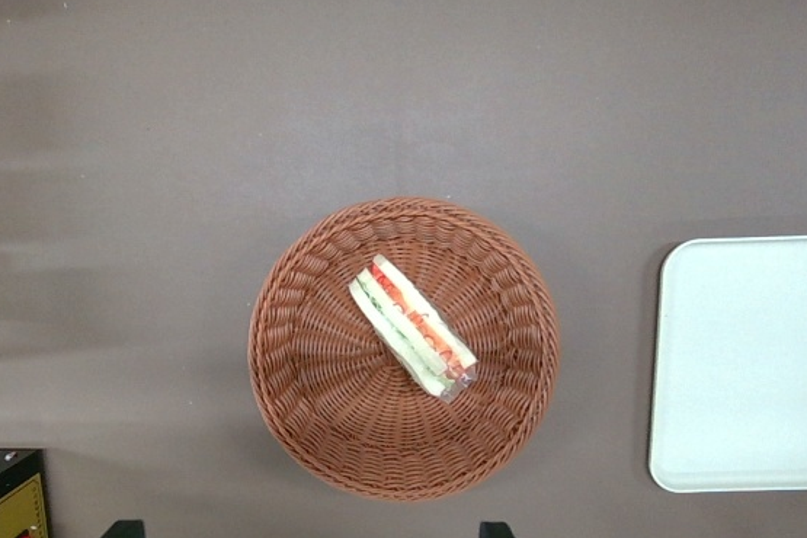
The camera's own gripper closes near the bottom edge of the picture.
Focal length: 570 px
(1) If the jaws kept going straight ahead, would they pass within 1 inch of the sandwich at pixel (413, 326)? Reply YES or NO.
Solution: NO.
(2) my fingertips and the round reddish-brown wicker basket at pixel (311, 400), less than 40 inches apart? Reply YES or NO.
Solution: YES.
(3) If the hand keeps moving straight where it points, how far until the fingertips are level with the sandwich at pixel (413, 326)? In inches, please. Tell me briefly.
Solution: I'd say 13.0 inches.
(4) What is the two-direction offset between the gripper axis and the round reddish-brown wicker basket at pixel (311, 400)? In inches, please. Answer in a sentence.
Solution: It's 1.4 inches to the left and 2.8 inches down in the gripper's frame.
